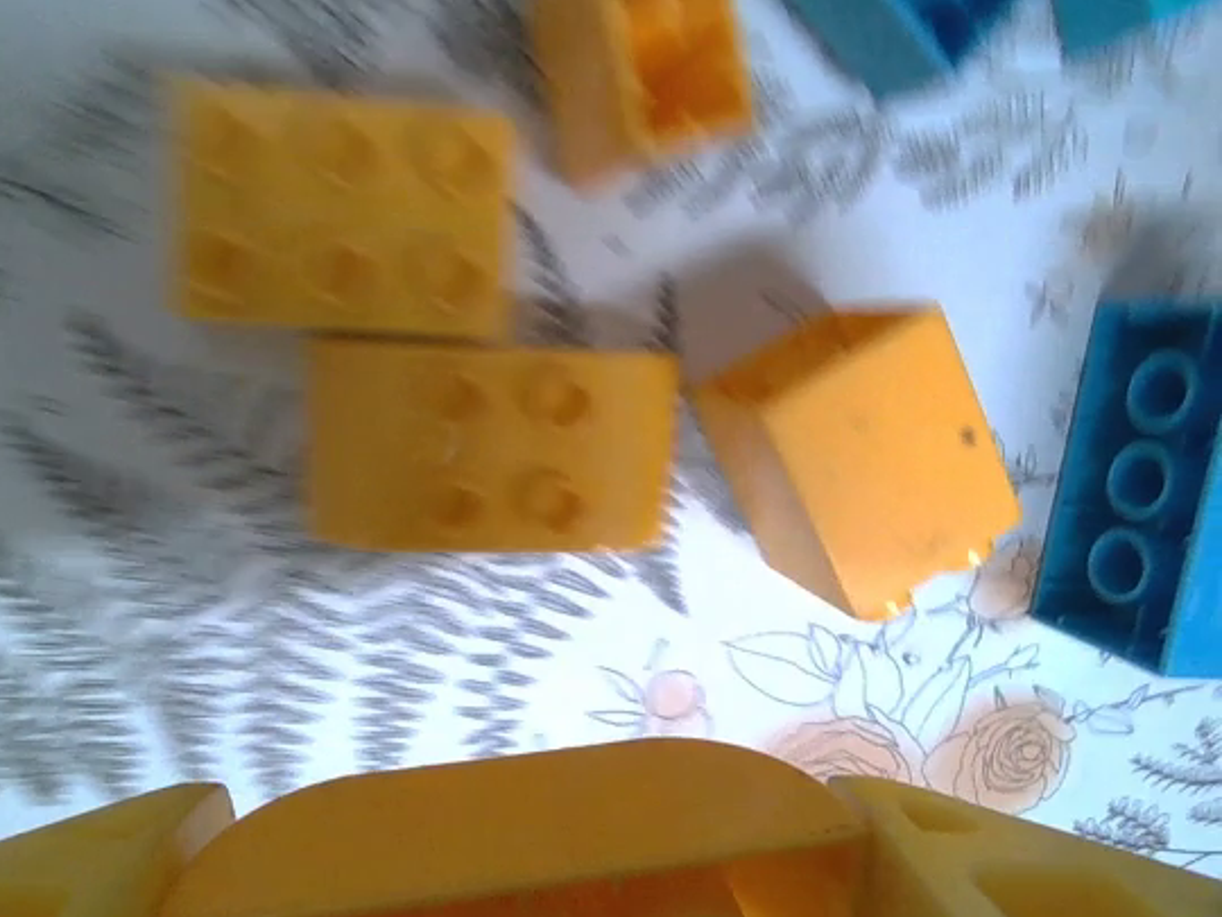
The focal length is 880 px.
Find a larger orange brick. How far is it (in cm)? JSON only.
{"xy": [847, 431], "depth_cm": 13.0}
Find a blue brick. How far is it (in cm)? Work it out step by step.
Location: (1128, 578)
Opposite edges: (1126, 302), (1126, 657)
Apparent span = 657 - 302 = 355 px
Real span ≈ 6.6 cm
Distance = focal length × real span / apparent span = 880 × 6.6 / 355 = 16.4 cm
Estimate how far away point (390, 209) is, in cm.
12.4
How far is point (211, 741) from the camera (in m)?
0.156
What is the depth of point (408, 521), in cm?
13.4
